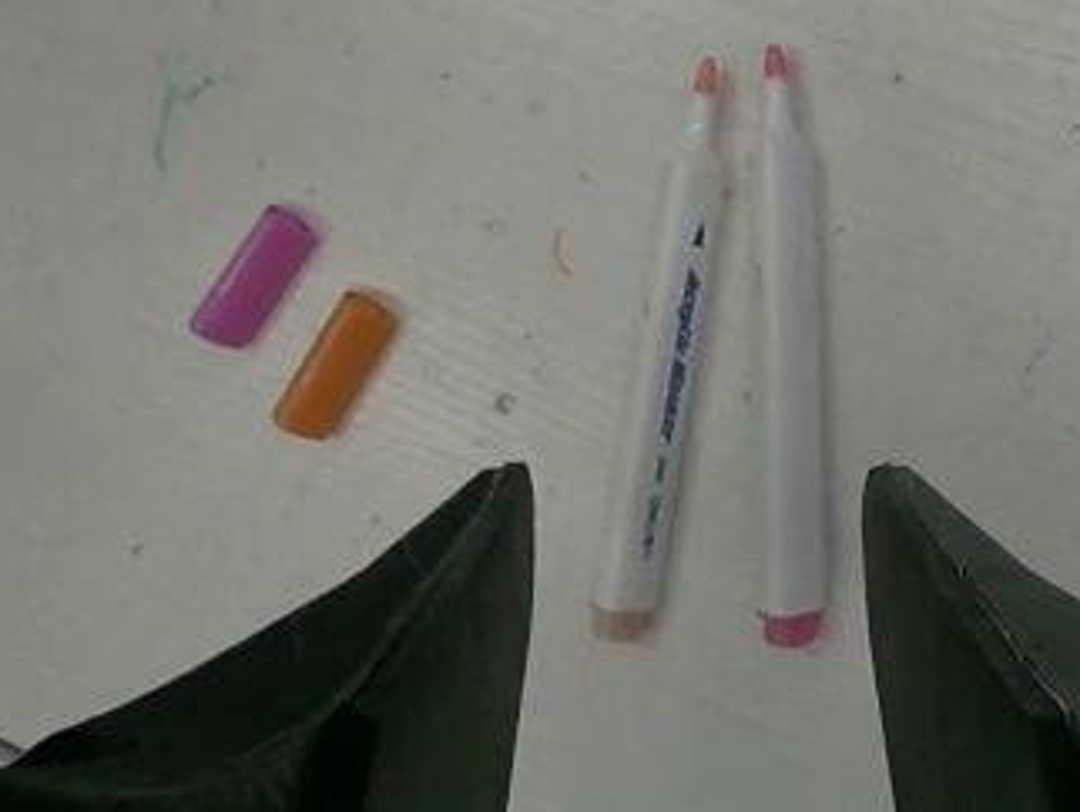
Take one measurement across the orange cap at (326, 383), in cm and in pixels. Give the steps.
Physical size ≈ 3.3 cm
Edges: (294, 436), (379, 298)
Size in the image = √((379 - 294)² + (436 - 298)²) = 162 px
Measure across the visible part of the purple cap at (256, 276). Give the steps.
Physical size ≈ 3.1 cm
Edges: (215, 339), (297, 216)
Size in the image = √((297 - 215)² + (339 - 216)²) = 148 px
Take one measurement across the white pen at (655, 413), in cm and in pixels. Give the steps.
Physical size ≈ 11.1 cm
Edges: (618, 640), (714, 64)
Size in the image = √((714 - 618)² + (640 - 64)²) = 584 px
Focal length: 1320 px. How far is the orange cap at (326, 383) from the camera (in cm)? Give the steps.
Depth = focal length · physical size / size in the image = 1320 · 3.3 / 162 = 26.9 cm
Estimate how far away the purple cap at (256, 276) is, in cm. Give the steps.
Depth = focal length · physical size / size in the image = 1320 · 3.1 / 148 = 27.6 cm
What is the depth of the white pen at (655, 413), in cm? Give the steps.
Depth = focal length · physical size / size in the image = 1320 · 11.1 / 584 = 25.1 cm
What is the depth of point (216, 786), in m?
0.06
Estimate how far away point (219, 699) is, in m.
0.08
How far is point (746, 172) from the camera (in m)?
0.25
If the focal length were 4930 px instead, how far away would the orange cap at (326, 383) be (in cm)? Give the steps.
Depth = focal length · physical size / size in the image = 4930 · 3.3 / 162 = 100.4 cm
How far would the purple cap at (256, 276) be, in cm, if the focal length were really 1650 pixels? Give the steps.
Depth = focal length · physical size / size in the image = 1650 · 3.1 / 148 = 34.6 cm
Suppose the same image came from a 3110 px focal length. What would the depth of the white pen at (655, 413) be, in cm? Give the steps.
Depth = focal length · physical size / size in the image = 3110 · 11.1 / 584 = 59.1 cm
